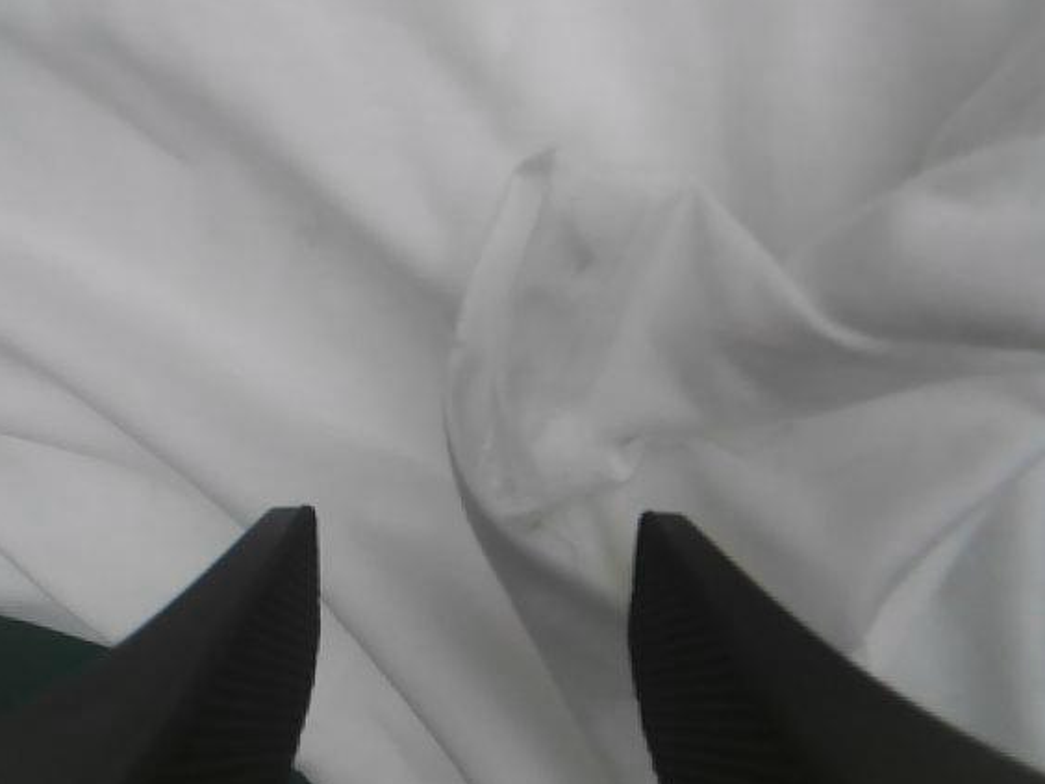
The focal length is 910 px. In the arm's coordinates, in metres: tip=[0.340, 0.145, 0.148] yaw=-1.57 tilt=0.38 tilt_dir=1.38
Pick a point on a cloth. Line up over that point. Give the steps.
Cloth: at (193, 175)
Spot straight below the gripper: (554, 465)
Offset right in the image ≈ -0.080 m
Offset up in the image ≈ 0.043 m
Image right, in the arm's axes = (cos(yaw), sin(yaw)) = (cos(-1.57), sin(-1.57)) = (0.001, -1.000)
Image up, in the arm's axes = (-sin(yaw), cos(yaw)) = (1.000, 0.001)
Move = offset right * image right + offset up * image up = -0.080 * (0.001, -1.000) + 0.043 * (1.000, 0.001) = (0.043, 0.080) m
Target = tip + move = (0.340, 0.145) + (0.043, 0.080) = (0.383, 0.225) m
Length of the move = sqrt(0.043^2 + 0.080^2) = 0.091 m
Lined up to begin with (within 0.02 m)? 0.091 >= 0.02, so no
